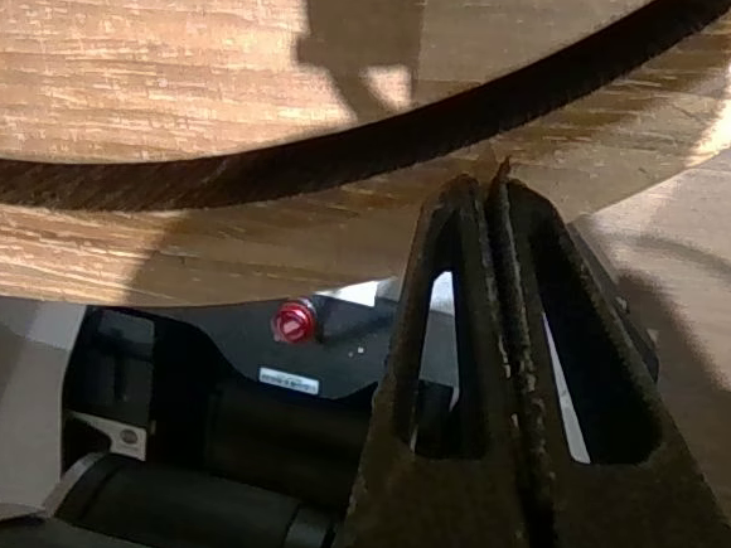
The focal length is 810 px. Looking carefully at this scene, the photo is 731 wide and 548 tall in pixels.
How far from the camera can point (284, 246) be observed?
0.538 ft

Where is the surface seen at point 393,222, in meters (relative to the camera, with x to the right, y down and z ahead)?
(0.006, -0.010, 0.153)

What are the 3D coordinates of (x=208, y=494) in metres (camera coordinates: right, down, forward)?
(-0.085, 0.119, 0.452)

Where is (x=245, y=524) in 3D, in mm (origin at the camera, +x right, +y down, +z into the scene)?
(-62, 130, 432)

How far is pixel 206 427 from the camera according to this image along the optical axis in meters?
0.605

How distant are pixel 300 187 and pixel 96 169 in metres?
0.046

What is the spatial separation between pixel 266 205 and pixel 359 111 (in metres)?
0.026

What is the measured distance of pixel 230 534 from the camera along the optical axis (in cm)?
42.3

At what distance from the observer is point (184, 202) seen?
0.537 feet

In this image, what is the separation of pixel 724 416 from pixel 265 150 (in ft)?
2.264

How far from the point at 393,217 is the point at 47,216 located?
0.237 feet

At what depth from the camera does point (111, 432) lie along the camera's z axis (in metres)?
0.597

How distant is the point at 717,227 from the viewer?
0.671 meters

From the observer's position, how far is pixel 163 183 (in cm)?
16.7

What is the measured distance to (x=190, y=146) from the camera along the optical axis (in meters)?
0.165

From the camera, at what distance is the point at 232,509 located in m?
0.442
